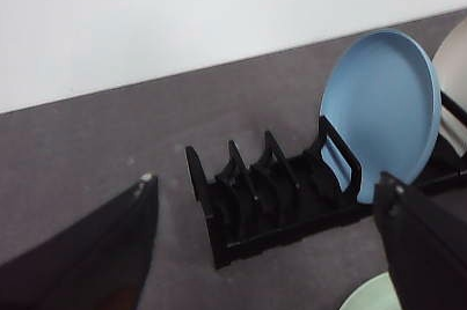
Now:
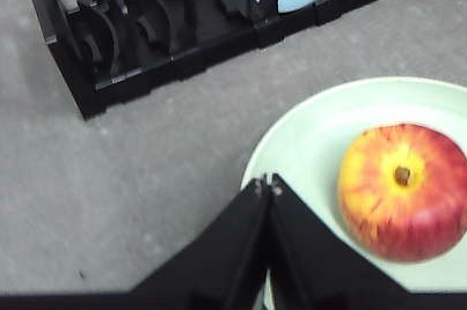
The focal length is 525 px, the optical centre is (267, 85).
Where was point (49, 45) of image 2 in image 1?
[207, 219]
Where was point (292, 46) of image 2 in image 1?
[365, 227]
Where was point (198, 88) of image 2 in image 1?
[296, 254]
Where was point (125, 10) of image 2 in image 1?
[256, 197]
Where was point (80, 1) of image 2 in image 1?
[217, 177]
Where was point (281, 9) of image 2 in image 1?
[358, 201]
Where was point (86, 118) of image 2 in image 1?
[217, 268]
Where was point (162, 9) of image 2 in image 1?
[274, 190]
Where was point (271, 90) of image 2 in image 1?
[349, 262]
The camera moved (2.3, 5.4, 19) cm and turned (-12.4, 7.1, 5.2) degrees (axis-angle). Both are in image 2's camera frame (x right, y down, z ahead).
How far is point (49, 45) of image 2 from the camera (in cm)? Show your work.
Same point in image 1: (207, 219)
Lens distortion: small
Corrected for the turn = (207, 219) rotated by (12.4, -7.1, -5.2) degrees = (150, 112)
Shift in x = 150 - 49 = 101 px
Pixels from centre = 150 - 267 = -117 px
Depth = (focal length × move right - pixels from centre × move ahead) / shift = (525 × 2.3 - (-117) × 19) / 101 = (1207.5 - (-2223)) / 101 = 3430.5 / 101 = 34.0 cm
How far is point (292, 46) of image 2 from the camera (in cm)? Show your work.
Same point in image 1: (365, 227)
Lens distortion: small
Corrected for the turn = (365, 227) rotated by (12.4, -7.1, -5.2) degrees = (303, 103)
Shift in y = 103 - 46 = 57 px
Pixels from centre = 103 - 85 = 18 px
Depth = (focal length × move down - pixels from centre × move ahead) / shift = (525 × 5.4 - 18 × 19) / 57 = (2835 - 342) / 57 = 2493 / 57 = 43.7 cm
